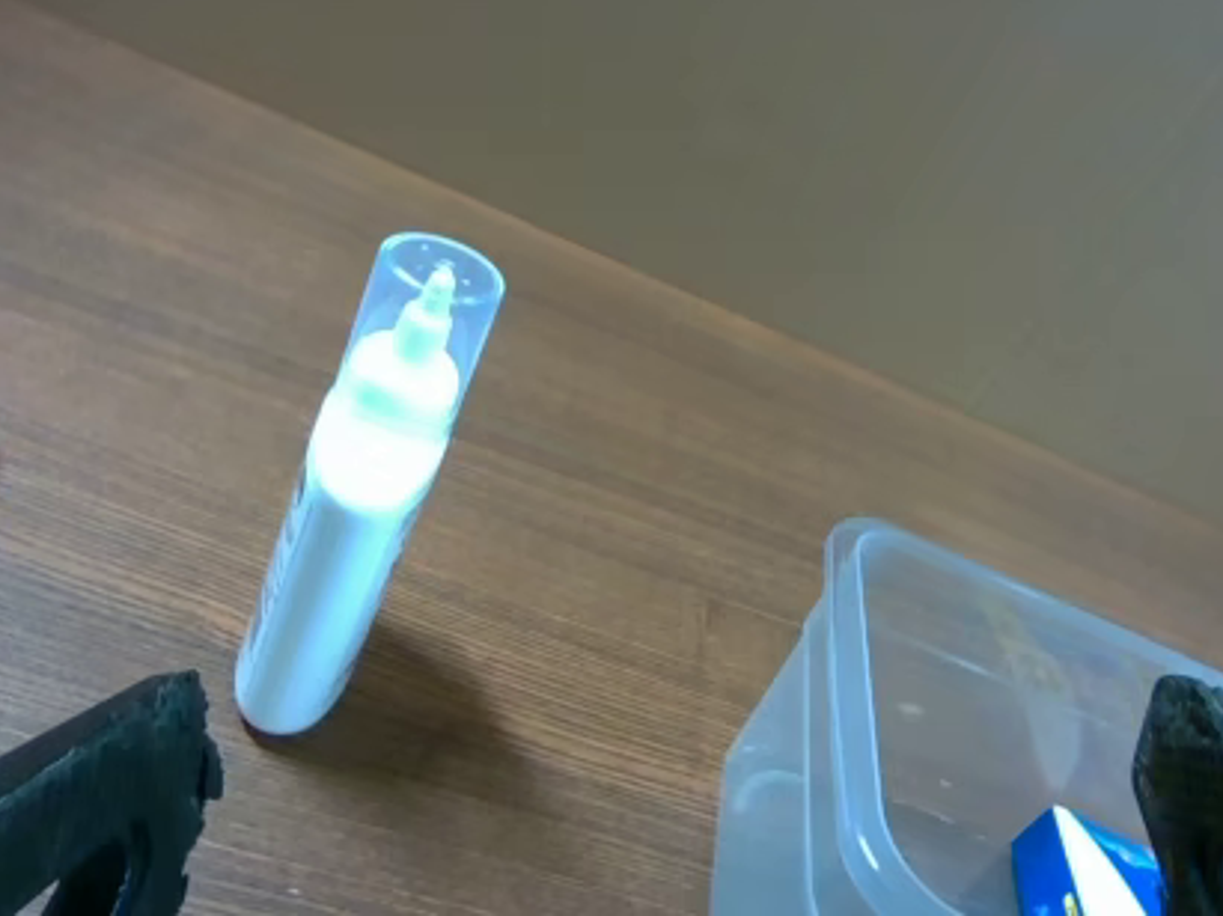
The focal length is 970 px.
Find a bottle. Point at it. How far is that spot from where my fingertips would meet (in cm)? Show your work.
Where the fingertips would meet: pixel (672, 725), depth ≈ 9.5 cm
Bottle: pixel (429, 304), depth ≈ 22.1 cm
Ahead = object depth − fingertip depth = 22.1 − 9.5 = 12.6 cm
Right of the fingertips ≈ -5.7 cm
Down from the fingertips ≈ -5.2 cm
Distance = √(ahead² + right² + down²) = √(12.6² + (-5.7)² + (-5.2)²) = 14.8 cm
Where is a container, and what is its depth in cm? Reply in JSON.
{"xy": [947, 721], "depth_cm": 31.3}
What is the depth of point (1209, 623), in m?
0.56
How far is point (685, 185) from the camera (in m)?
0.58
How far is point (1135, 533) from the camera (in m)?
0.62
